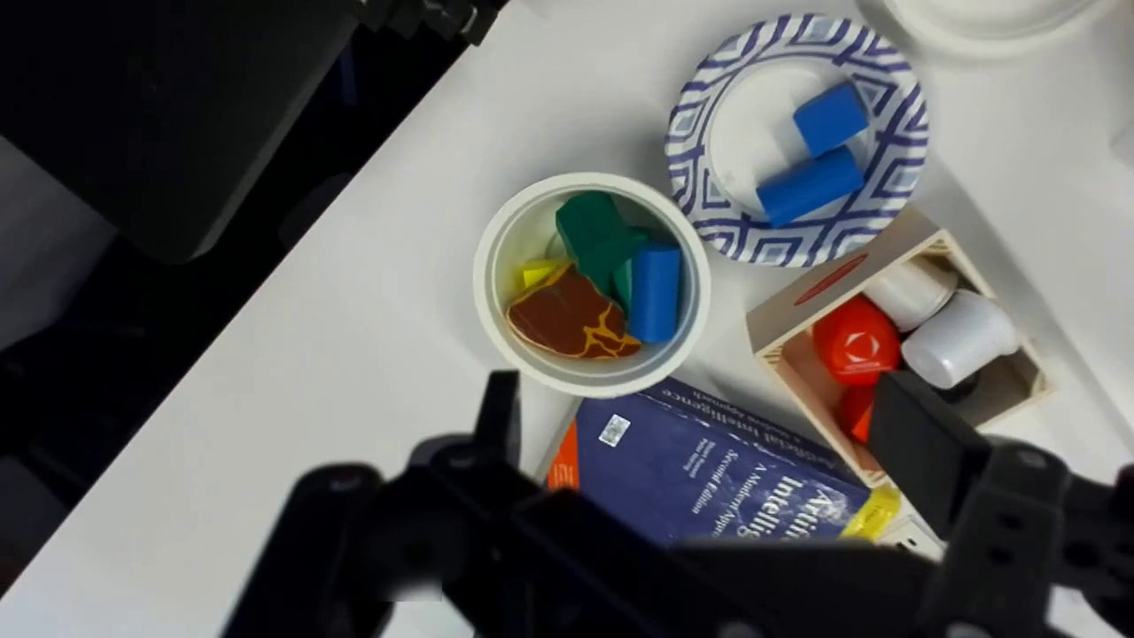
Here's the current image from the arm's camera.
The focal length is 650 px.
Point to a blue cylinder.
(656, 292)
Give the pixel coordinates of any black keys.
I can't spot any black keys.
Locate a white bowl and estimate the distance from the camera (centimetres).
(485, 306), 44.2 centimeters
